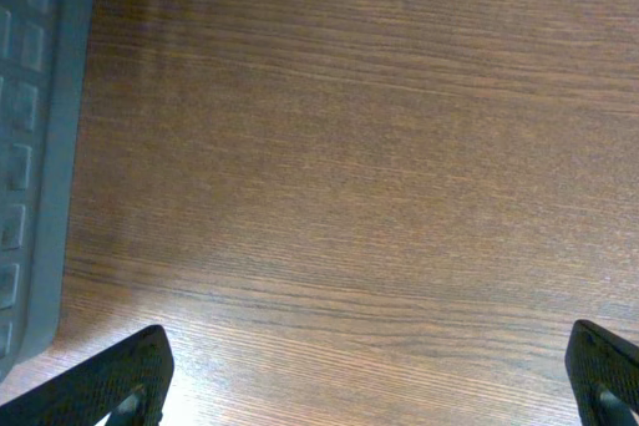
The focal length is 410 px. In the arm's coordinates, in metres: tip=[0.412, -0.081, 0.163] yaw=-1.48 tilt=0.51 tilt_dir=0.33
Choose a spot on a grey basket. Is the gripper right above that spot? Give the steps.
Grey basket: at (31, 10)
Spot straight below the gripper: (405, 264)
Offset right in the image ≈ -0.222 m
Offset up in the image ≈ 0.154 m
Image right, in the arm's axes = (cos(yaw), sin(yaw)) = (cos(-1.48), sin(-1.48)) = (0.091, -0.996)
Image up, in the arm's axes = (-sin(yaw), cos(yaw)) = (0.996, 0.091)
Move = offset right × image right + offset up × image up = -0.222 × (0.091, -0.996) + 0.154 × (0.996, 0.091) = (0.133, 0.235) m
Goal = tip + move = (0.412, -0.081) + (0.133, 0.235) = (0.545, 0.154) m
Distance to move = √(0.133² + 0.235²) = 0.270 m
Lined up (within 0.02 m)? 0.270 ≥ 0.02, so no
